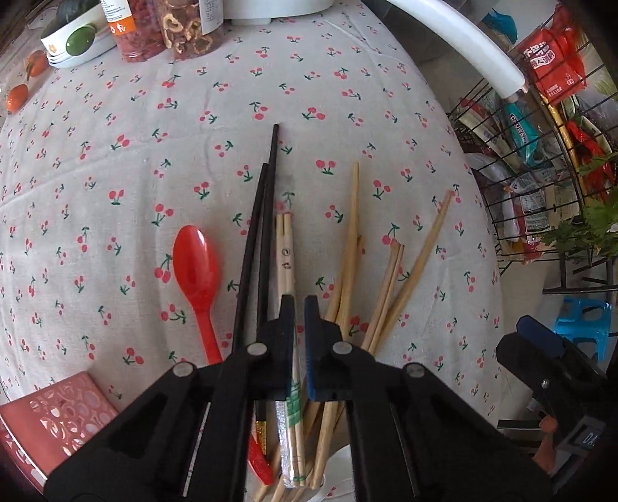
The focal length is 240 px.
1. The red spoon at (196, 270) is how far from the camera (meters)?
0.13 m.
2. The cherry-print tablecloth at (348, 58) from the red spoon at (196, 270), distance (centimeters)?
23 cm.
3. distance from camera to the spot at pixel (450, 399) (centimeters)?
5 cm.
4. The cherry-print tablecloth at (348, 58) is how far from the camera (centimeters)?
18 cm.
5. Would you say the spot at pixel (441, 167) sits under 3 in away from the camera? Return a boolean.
False
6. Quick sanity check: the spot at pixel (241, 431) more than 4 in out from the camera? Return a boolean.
False
